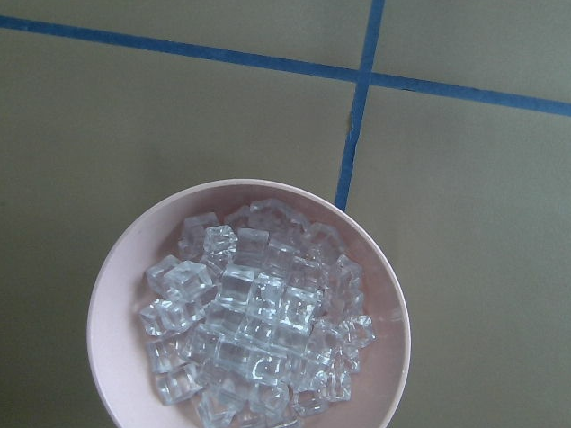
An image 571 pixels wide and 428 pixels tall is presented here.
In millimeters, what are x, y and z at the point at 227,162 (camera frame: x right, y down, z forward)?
(-49, -44, 352)

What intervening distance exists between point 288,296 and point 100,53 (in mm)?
259

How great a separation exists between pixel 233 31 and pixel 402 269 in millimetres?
243

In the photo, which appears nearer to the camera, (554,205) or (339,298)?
(339,298)

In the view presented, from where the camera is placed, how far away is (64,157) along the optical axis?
14.23 inches

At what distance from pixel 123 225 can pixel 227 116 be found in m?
0.13

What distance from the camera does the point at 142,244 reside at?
28.4 centimetres

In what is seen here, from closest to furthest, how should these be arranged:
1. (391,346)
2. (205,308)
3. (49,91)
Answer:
(391,346)
(205,308)
(49,91)

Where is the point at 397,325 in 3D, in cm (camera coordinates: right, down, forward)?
(7.0, 7.0, 26.1)

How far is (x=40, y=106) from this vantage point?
360 millimetres

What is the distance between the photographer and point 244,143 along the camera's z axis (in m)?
0.35

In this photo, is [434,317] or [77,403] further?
[77,403]

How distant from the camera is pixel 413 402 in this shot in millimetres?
353

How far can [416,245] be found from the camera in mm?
345

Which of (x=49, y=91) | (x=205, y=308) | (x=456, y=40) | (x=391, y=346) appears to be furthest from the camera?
(x=49, y=91)

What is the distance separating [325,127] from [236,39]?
0.10 metres

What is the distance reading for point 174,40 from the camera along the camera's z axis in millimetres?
348

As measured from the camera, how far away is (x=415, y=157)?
0.34 metres

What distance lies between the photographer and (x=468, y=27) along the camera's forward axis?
331 mm

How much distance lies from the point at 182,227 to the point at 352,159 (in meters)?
0.15

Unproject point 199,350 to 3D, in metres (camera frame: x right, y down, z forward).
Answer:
(-0.063, 0.100, 0.305)

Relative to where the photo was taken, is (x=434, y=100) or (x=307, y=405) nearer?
(x=307, y=405)

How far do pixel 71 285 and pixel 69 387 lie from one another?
94 millimetres
